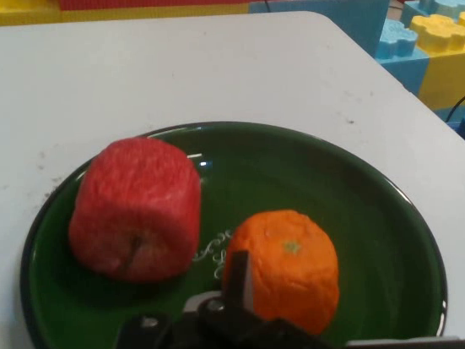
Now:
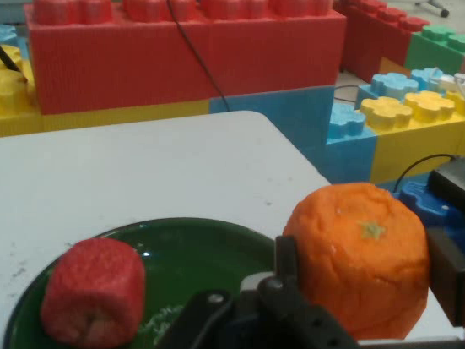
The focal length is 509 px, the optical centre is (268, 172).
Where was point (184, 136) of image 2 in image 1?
[230, 33]
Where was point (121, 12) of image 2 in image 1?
out of view
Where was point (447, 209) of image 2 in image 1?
out of view
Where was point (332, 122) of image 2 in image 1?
[381, 39]
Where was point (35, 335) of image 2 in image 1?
[62, 260]
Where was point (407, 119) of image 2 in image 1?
[462, 41]
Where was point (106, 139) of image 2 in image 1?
[138, 31]
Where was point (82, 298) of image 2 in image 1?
[126, 215]
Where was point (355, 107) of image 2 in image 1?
[405, 25]
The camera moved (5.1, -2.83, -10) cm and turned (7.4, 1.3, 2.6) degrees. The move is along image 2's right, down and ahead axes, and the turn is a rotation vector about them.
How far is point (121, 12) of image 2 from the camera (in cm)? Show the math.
In image 1: out of view, so can't triangulate
Depth ≈ 91.2 cm
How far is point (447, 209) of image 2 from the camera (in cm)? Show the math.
In image 1: out of view, so can't triangulate
Depth ≈ 95.5 cm
